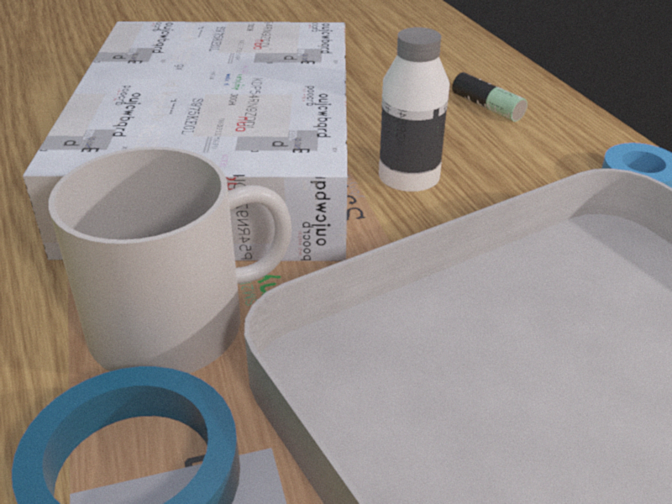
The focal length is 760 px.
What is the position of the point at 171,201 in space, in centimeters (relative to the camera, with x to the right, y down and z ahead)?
(-9.8, -3.0, 45.3)

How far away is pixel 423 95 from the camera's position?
524 millimetres

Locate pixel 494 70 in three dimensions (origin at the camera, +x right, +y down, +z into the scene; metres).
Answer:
(0.155, -0.178, 0.742)

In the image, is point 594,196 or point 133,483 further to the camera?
point 594,196

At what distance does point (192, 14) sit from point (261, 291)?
490 millimetres

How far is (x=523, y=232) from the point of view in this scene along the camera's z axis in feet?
1.70

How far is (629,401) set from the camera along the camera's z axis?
1.331ft

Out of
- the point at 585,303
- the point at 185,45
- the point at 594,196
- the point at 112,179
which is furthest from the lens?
the point at 185,45

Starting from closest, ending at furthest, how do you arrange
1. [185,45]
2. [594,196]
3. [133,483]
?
[133,483] < [594,196] < [185,45]

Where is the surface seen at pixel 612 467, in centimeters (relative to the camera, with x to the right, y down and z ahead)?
(13.6, 10.6, 37.2)

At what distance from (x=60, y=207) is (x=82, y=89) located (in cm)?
18.5

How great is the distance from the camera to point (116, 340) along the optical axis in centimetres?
40.4

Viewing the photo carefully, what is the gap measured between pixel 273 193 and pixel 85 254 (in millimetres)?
110

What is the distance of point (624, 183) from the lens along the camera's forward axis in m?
0.52

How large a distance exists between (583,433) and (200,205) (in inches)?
9.72

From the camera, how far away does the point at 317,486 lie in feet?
1.18

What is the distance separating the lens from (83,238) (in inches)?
14.35

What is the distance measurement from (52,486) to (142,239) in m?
0.12

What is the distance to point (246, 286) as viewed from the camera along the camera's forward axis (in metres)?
0.48

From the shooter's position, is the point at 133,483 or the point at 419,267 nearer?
the point at 133,483

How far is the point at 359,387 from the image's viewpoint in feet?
1.35

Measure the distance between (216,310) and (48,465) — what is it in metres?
0.11

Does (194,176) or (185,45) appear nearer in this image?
(194,176)
